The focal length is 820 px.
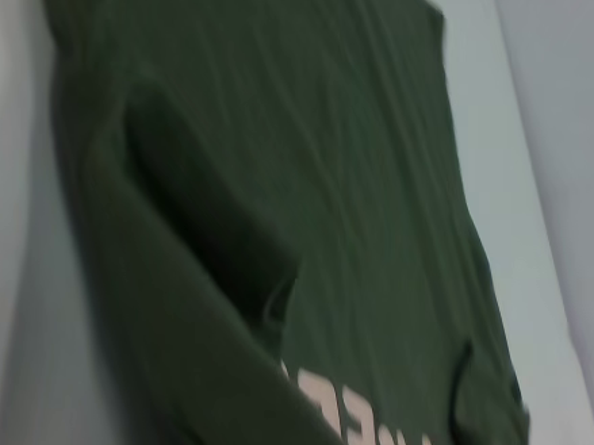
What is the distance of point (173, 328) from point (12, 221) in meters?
0.055

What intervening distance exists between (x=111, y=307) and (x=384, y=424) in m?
0.204

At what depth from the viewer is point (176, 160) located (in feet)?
0.864

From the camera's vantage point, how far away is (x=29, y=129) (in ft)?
0.798

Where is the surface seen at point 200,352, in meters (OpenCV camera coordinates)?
(-0.028, 0.038, 0.239)

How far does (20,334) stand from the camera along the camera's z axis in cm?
21.6

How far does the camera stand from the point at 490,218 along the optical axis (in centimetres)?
76.5

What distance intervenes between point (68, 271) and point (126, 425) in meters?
0.049

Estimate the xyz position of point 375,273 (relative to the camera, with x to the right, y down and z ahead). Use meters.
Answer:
(0.043, 0.028, 0.457)

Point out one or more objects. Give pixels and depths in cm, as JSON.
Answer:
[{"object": "shirt", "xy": [265, 92], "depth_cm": 40.1}]

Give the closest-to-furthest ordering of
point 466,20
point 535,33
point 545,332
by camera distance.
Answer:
1. point 545,332
2. point 466,20
3. point 535,33

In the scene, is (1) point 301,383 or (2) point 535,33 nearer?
(1) point 301,383

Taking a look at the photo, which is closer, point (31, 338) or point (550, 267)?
point (31, 338)

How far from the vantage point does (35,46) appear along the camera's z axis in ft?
0.847

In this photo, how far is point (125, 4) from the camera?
0.307m

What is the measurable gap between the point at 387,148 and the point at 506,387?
0.613ft

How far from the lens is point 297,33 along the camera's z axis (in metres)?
0.463

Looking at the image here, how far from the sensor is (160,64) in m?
0.320
